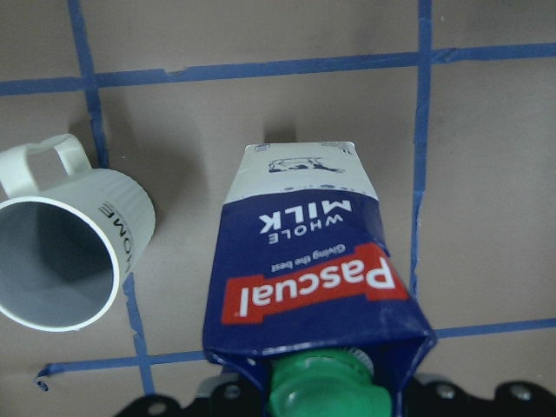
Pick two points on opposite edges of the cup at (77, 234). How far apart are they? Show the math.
Physical span ≈ 13.2 cm
Opposite edges: (77, 138), (77, 329)
Span in pixels = 329 - 138 = 191 px
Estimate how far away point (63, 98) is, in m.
0.294
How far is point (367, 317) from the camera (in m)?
0.119
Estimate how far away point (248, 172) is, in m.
0.219
